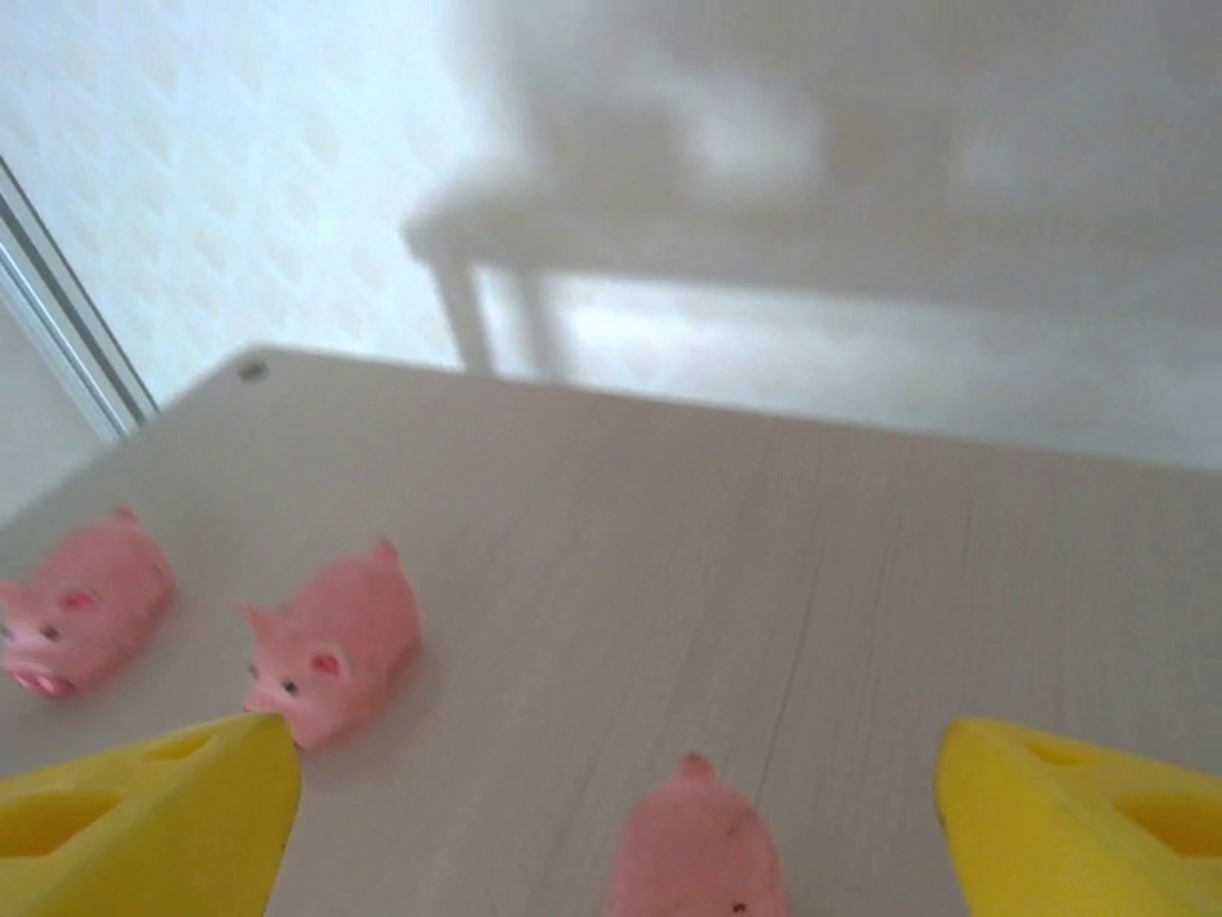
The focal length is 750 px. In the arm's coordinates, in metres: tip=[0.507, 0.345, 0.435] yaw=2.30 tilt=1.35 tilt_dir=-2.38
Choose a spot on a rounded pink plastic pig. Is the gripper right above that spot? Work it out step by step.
Rounded pink plastic pig: pixel (697, 854)
Where the gripper would land: (646, 902)
Error right in the picture: about 0.009 m
Error up in the picture: about 0.007 m
Picture right, in the arm's axes = (cos(yaw), sin(yaw)) = (cos(2.30), sin(2.30)) = (-0.666, 0.746)
Picture up, in the arm's axes = (-sin(yaw), cos(yaw)) = (-0.746, -0.666)
Move = error right * picture right + error up * picture up = 0.009 * (-0.666, 0.746) + 0.007 * (-0.746, -0.666) = (-0.011, 0.002) m
Goal = tip + move = (0.507, 0.345) + (-0.011, 0.002) = (0.496, 0.347) m
Length of the move = sqrt((-0.011)^2 + 0.002^2) = 0.011 m
Lined up (within 0.02 m)? 0.011 < 0.02, so yes
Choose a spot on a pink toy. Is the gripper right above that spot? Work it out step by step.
Pink toy: pixel (86, 610)
Where the gripper would land: (646, 902)
Error right in the picture: about -0.141 m
Error up in the picture: about 0.074 m
Picture right, in the arm's axes = (cos(yaw), sin(yaw)) = (cos(2.30), sin(2.30)) = (-0.666, 0.746)
Picture up, in the arm's axes = (-sin(yaw), cos(yaw)) = (-0.746, -0.666)
Move = error right * picture right + error up * picture up = -0.141 * (-0.666, 0.746) + 0.074 * (-0.746, -0.666) = (0.039, -0.154) m
Goal = tip + move = (0.507, 0.345) + (0.039, -0.154) = (0.546, 0.191) m
Length of the move = sqrt(0.039^2 + (-0.154)^2) = 0.159 m
Lined up (within 0.02 m)? 0.159 >= 0.02, so no
